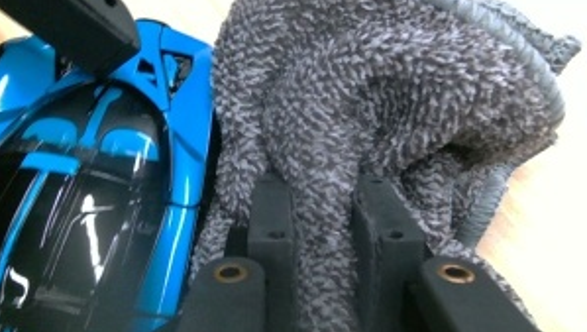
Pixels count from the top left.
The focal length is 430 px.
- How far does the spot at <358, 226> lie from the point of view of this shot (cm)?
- The spot at <358, 226> has a depth from the camera of 7.6 centimetres.
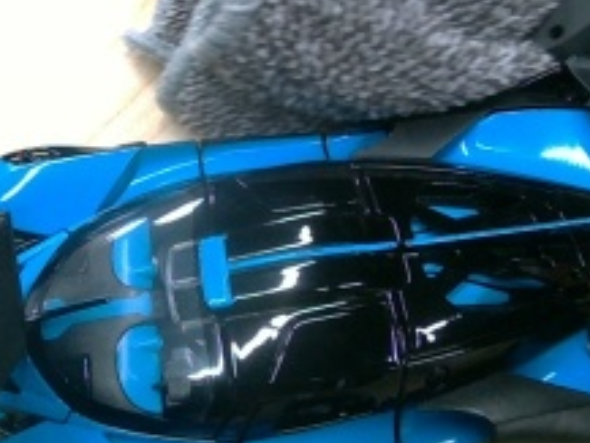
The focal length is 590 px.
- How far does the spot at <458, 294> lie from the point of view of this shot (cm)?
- The spot at <458, 294> has a depth from the camera of 9.4 centimetres.
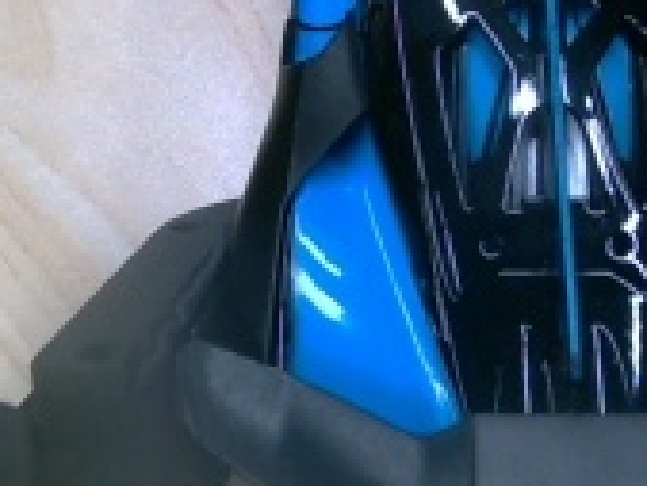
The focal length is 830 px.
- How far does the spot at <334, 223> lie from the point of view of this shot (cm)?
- The spot at <334, 223> has a depth from the camera of 7.3 centimetres.
